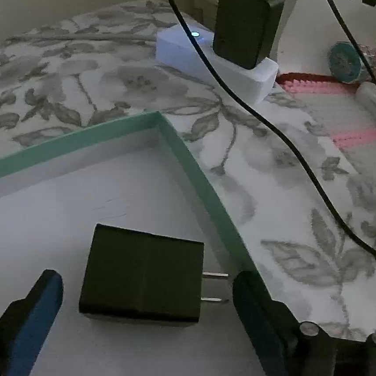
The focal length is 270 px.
Which is farther from the spot the photo was taken from, the wall charger at pixel [143, 280] or the power strip at pixel [247, 83]?
=> the power strip
I'm checking: the spot at [324, 96] further than 700 millimetres from the camera? Yes or no?
=> no
Depth estimate for the spot at [228, 35], please. No need to be exact. Don't use digits.
=> one hundred ninety-five millimetres
In terms of distance from the camera, by what margin does the spot at [287, 276] exceed the spot at [16, 326]? No need to be exact. Don't use digits.
=> eighty-four millimetres
The power strip at pixel [247, 83] and the spot at [23, 59]: distance? No need to be exact. Don't use digits.
=> two hundred fifty-one millimetres
how much deeper in the frame is the spot at [9, 66] than the spot at [260, 58]
No need to be exact. Don't use digits.
=> thirty-eight millimetres
Along the viewing direction, how far away is the spot at [23, 59]? No need to be exact. Don't use digits.
=> two hundred fifty millimetres
distance from the spot at [16, 326] to the wall charger at pixel [143, 280]? No need to be exact. Don't use digits.
=> fifty-seven millimetres
